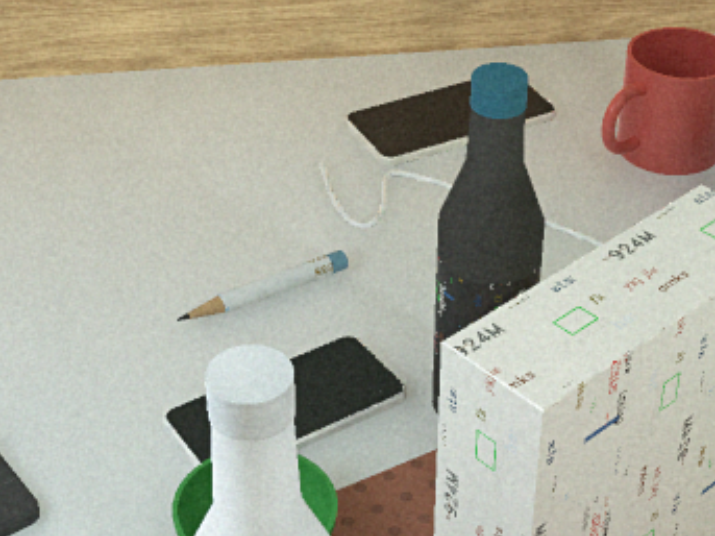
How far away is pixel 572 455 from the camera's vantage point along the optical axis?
25.81 inches

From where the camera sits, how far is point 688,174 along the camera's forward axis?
3.730 feet

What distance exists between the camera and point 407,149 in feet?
3.78

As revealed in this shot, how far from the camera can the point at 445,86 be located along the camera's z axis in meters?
1.24

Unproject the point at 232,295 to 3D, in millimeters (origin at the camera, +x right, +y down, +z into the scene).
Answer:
(-83, 18, 1002)

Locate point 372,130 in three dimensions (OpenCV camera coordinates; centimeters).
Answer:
(1.1, -10.7, 117.4)

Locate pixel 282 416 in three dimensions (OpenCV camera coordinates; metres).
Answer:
(-0.025, 0.050, 0.506)

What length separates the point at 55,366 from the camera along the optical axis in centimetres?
96.6

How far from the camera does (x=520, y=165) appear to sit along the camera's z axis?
2.690ft

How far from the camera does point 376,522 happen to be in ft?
2.81

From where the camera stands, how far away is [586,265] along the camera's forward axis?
0.70m

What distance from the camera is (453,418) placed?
0.67 m
